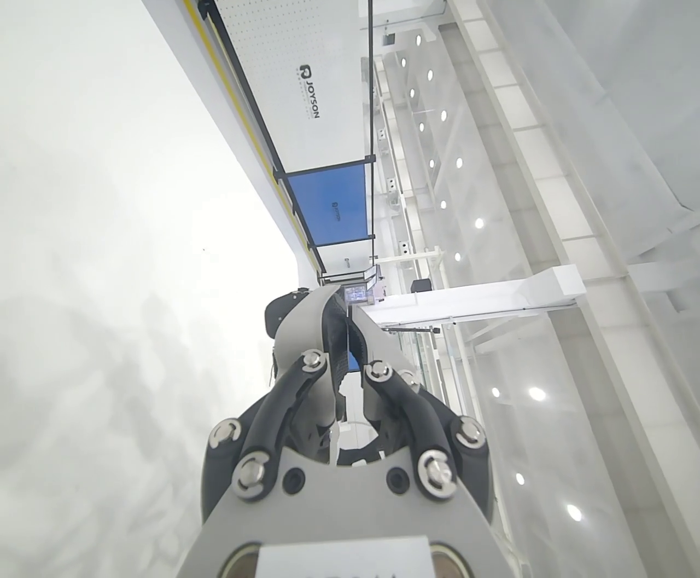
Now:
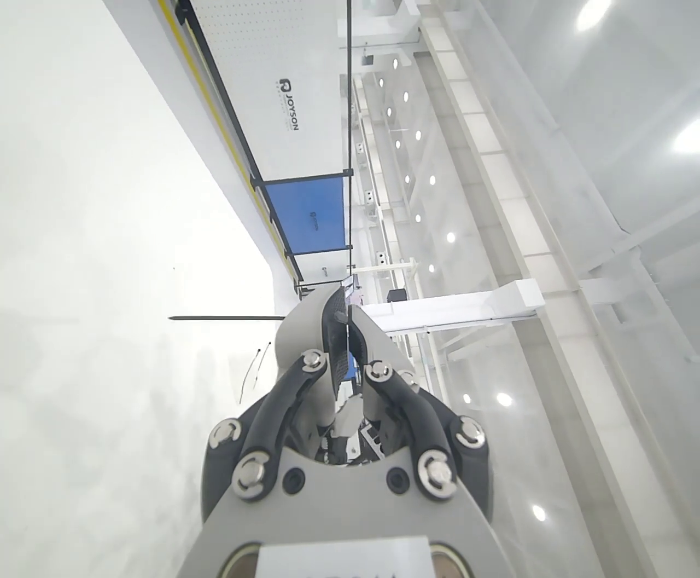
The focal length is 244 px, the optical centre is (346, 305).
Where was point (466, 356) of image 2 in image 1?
[495, 348]
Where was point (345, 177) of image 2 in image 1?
[367, 164]
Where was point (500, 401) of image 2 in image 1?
[532, 396]
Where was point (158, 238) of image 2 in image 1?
[188, 219]
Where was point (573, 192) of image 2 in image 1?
[619, 168]
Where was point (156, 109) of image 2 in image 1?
[181, 89]
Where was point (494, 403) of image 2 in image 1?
[525, 397]
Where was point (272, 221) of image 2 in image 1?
[295, 213]
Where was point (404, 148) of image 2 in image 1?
[428, 130]
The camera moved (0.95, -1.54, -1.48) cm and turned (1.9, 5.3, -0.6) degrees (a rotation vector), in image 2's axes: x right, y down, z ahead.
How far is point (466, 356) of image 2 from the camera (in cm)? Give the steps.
In image 1: (495, 348)
Lens distortion: small
Corrected for the turn = (495, 348) rotated by (-1.9, -5.3, 0.6) degrees = (466, 355)
Parallax in y = 355 - 356 = -1 px, too small to triangulate
Depth by eye ~ 511.3 cm
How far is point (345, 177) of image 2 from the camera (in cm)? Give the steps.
In image 1: (367, 164)
Lens distortion: small
Corrected for the turn = (367, 164) rotated by (-1.9, -5.3, 0.6) degrees = (346, 175)
Parallax in y = 175 - 177 = -2 px, too small to triangulate
Depth by eye ~ 252.2 cm
